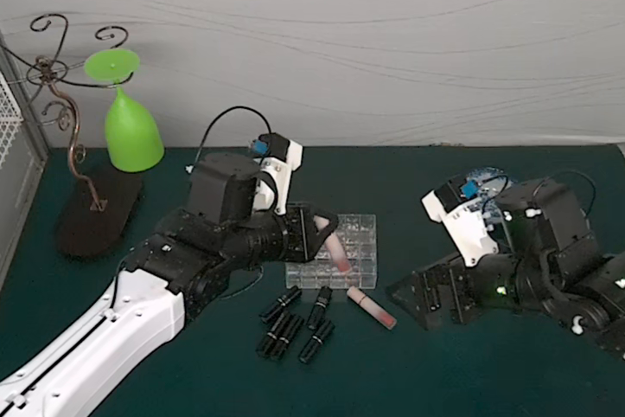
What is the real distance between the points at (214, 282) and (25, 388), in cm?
19.4
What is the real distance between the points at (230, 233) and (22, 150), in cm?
75.4
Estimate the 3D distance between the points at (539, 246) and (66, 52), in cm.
71.3
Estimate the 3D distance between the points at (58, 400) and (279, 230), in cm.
30.6
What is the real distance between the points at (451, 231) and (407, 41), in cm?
54.6
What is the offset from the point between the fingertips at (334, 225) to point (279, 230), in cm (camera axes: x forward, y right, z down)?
-9.6, -6.3, 0.3
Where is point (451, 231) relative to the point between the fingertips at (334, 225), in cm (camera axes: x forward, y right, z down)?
-12.9, 12.2, 0.2
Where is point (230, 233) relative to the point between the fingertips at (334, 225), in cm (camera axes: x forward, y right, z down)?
-14.0, -11.1, 0.4
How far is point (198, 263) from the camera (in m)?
0.585
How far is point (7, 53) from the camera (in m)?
1.069
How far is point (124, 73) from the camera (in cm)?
86.3
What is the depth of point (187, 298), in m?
0.567
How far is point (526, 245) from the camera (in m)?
0.579
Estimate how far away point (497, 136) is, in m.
1.272
